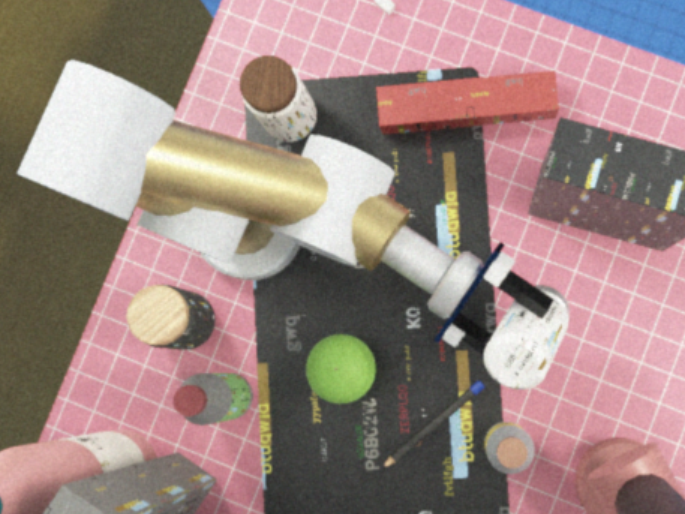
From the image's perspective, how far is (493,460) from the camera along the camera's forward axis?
0.911 metres

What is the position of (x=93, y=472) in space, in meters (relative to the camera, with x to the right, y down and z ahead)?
(-0.233, 0.204, 0.875)

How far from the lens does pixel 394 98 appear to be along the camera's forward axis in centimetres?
102.6

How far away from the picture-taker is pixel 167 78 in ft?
5.273

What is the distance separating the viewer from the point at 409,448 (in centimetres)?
100.2

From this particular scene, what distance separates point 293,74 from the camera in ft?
3.122

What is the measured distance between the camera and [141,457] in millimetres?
1003

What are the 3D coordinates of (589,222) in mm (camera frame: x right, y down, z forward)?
(266, -38, 966)

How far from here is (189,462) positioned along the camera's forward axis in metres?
1.034

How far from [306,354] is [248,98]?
291 millimetres

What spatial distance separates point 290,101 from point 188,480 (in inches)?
16.12

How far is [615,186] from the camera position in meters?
0.820

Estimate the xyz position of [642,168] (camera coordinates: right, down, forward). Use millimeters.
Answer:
(274, -81, 819)

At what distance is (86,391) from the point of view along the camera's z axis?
1.069 meters
